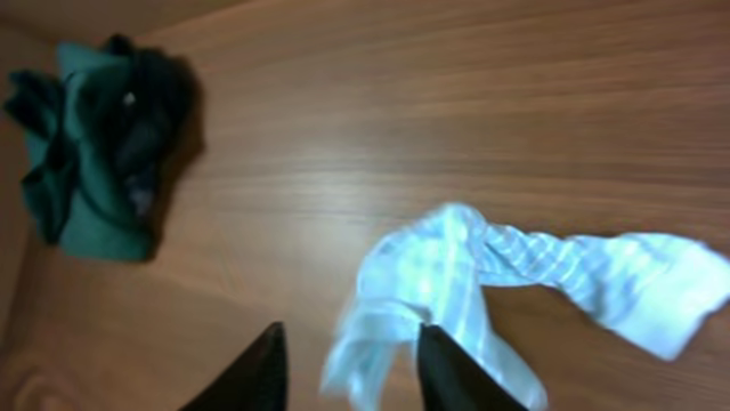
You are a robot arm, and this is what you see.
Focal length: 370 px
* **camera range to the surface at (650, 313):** 222 mm.
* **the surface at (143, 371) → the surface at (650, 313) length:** 532 mm.
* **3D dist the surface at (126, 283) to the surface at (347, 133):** 392 mm.
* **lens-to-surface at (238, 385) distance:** 62 mm.
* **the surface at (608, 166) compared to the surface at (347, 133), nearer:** The surface at (608, 166).
